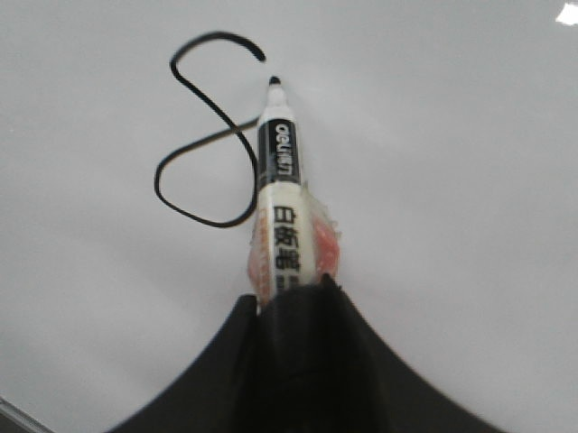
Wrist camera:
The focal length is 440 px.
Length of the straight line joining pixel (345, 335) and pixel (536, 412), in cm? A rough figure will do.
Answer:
14 centimetres
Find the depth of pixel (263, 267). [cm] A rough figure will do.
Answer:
12 centimetres
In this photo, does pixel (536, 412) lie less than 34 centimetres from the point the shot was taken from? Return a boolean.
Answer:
True
